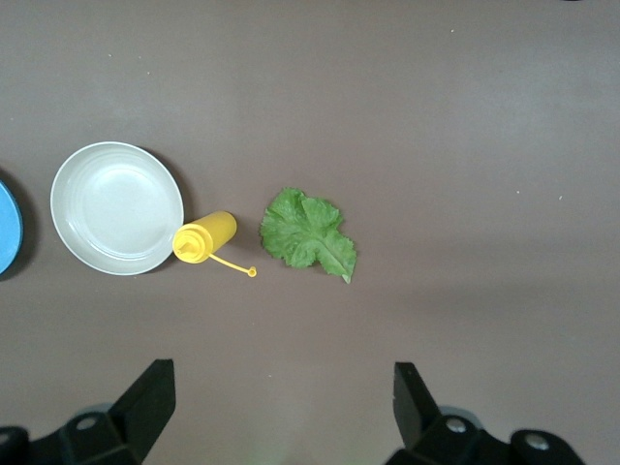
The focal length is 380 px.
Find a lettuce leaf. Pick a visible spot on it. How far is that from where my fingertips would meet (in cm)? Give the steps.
Where the fingertips would meet: pixel (287, 370), depth ≈ 16.4 cm
Lettuce leaf: pixel (300, 232), depth ≈ 56.4 cm
Ahead = object depth - fingertip depth = 56.4 - 16.4 = 40.0 cm
Right of the fingertips ≈ -0.7 cm
Down from the fingertips ≈ -6.2 cm
Total distance = √(ahead² + right² + down²) = √(40.0² + (-0.7)² + (-6.2)²) = 40.5 cm
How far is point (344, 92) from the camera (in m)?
0.54
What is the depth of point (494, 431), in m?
0.64
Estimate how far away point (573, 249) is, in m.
0.57
